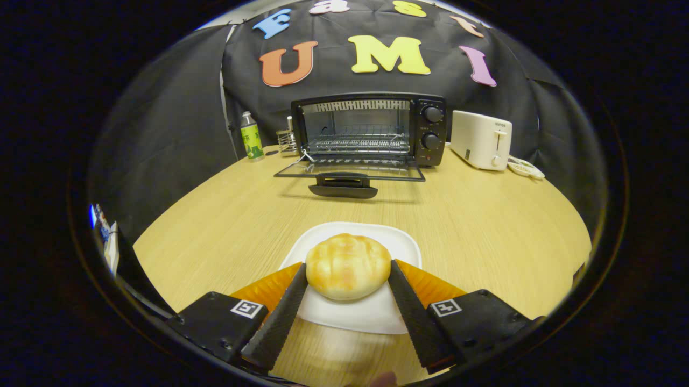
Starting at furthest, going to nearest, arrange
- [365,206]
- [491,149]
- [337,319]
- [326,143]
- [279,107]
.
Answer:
[279,107]
[326,143]
[491,149]
[365,206]
[337,319]

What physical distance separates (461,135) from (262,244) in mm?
535

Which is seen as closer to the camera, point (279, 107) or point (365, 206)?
point (365, 206)

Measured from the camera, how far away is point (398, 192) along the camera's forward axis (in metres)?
0.284

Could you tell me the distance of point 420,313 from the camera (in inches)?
2.63

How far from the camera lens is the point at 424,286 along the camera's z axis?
0.095 metres

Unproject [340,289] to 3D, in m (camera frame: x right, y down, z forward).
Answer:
(-0.006, 0.072, 0.108)

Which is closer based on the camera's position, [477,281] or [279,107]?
[477,281]

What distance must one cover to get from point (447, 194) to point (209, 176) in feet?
3.212

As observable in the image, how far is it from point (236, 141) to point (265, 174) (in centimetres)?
63.4

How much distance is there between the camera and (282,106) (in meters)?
0.654

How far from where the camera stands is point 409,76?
527mm

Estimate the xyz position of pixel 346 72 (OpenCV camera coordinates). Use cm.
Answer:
(-1.0, -62.7, 55.5)

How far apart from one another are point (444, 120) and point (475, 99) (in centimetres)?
57.5

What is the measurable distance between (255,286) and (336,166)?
340mm

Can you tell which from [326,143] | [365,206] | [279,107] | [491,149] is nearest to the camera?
[365,206]

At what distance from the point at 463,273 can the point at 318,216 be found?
198 millimetres

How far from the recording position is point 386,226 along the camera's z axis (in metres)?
0.213

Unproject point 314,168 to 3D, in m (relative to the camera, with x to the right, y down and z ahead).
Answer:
(-0.080, -0.085, 0.397)

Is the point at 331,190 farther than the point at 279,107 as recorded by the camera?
No

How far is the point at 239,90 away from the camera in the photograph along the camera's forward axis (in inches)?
23.52

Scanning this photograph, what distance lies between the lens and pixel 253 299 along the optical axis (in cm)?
7.8

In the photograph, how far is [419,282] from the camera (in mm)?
101
